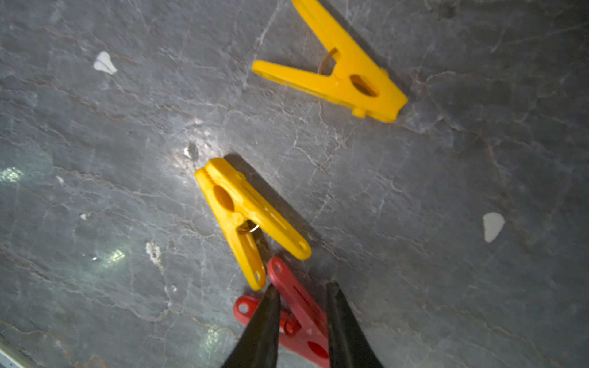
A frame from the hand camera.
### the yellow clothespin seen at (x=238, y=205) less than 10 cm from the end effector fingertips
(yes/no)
Yes

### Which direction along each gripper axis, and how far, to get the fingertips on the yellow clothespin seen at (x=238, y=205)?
Left 2.5 cm, then up 4.1 cm, then forward 0.8 cm

